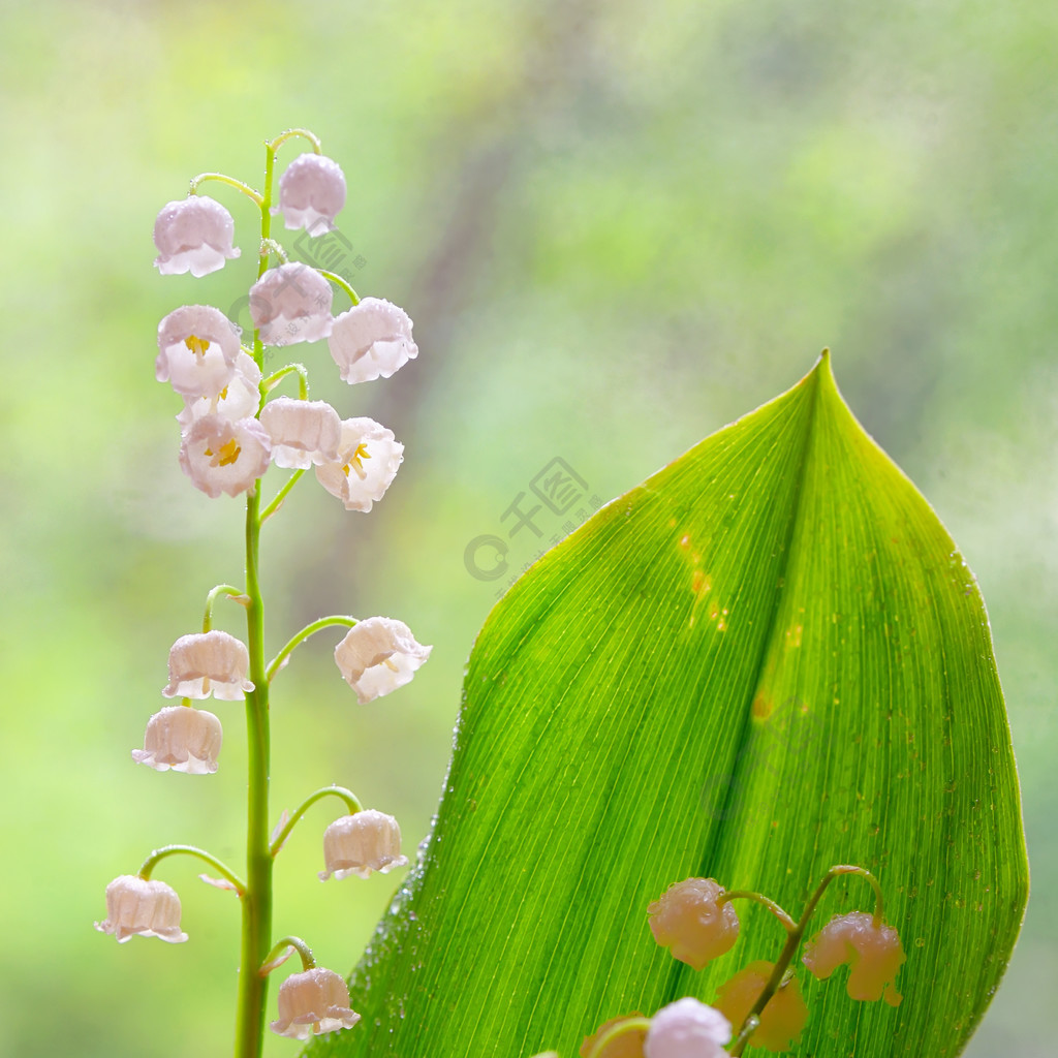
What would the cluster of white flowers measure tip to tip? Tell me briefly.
around 7.1 cm
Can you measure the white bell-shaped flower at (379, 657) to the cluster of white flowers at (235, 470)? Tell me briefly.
Looks like 2.1 cm.
